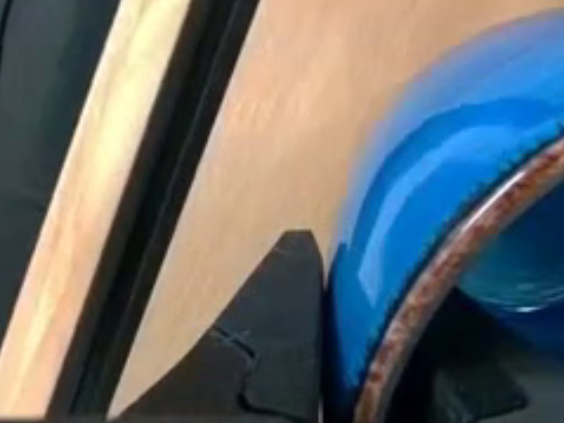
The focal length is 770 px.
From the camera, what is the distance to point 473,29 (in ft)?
0.592

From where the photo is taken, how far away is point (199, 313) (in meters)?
0.197

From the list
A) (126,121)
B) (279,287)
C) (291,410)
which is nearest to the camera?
(291,410)

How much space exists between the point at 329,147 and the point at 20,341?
0.126 metres

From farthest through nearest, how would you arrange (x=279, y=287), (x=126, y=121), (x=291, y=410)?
(x=126, y=121) > (x=279, y=287) > (x=291, y=410)

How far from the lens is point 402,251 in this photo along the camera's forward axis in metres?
0.075

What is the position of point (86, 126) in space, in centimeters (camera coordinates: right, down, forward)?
(-6.2, -2.7, 24.2)

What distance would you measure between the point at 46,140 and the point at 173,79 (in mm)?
457

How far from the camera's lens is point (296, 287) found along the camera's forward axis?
0.087 metres

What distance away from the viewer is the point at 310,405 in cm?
6.3

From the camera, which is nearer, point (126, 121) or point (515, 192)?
point (515, 192)

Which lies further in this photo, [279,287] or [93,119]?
[93,119]

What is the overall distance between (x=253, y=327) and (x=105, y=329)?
0.530 ft

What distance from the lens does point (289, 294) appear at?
3.34 inches

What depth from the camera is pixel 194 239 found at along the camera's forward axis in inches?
7.69

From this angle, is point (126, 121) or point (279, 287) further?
point (126, 121)

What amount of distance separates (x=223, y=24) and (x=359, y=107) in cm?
4.3

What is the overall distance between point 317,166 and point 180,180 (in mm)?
42

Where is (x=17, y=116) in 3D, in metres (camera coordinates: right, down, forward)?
(-0.226, -0.081, 0.647)

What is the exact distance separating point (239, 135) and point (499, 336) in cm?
12.3

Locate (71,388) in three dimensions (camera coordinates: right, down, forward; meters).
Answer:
(-0.063, 0.052, 0.234)

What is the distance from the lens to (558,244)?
14.5 centimetres

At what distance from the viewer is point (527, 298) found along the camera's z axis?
0.483 feet
